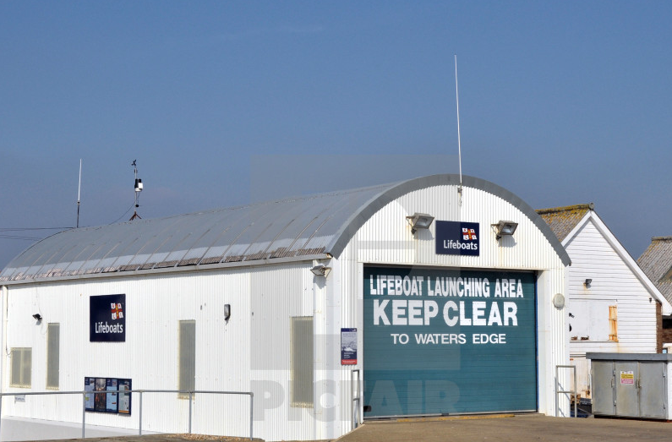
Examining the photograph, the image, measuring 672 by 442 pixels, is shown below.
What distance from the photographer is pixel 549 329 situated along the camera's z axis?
23.3 meters

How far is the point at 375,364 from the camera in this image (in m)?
20.6

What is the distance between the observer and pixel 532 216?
2328 centimetres

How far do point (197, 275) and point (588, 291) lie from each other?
1735 centimetres

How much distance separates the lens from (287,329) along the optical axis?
20.0 metres

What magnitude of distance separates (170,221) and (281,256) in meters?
7.72

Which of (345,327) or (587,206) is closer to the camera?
(345,327)

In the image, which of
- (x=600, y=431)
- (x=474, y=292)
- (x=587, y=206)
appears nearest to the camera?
(x=600, y=431)

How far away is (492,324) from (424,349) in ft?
6.92

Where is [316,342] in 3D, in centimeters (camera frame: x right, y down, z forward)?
(-37, 234, 1930)

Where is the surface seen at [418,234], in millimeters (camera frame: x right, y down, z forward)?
(1747, 287, 21172)

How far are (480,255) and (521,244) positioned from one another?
1.31m

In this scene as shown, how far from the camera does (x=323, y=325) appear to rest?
19.3m

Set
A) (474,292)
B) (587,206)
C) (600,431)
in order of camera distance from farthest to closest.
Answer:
(587,206), (474,292), (600,431)

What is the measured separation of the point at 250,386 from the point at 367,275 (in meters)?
3.35

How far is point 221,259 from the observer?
2199 centimetres

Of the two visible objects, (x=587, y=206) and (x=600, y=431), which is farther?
(x=587, y=206)

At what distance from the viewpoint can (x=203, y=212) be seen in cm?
2678

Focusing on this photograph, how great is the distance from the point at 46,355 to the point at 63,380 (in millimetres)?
1122

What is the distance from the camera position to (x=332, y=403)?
754 inches

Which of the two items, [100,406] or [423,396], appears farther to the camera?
[100,406]

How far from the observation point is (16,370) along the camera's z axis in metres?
28.5

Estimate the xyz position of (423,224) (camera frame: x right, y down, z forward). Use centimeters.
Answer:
(183, 7, 2105)
